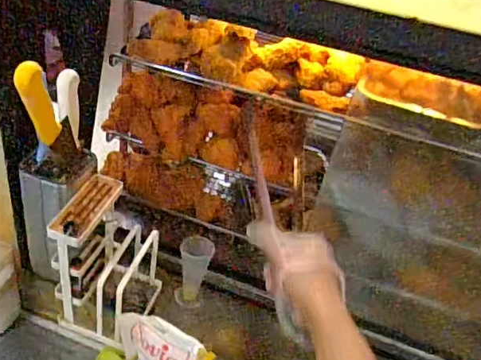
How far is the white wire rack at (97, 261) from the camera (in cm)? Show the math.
Edges: (97, 172), (118, 348)
Actual size ≈ 27.5 cm
Size in pixels = √((118 − 97)² + (348 − 172)²) = 177 px
Focal length ≈ 510 px
Distance = focal length × actual size ÷ size in pixels = 510 × 27.5 ÷ 177 = 79.2 cm
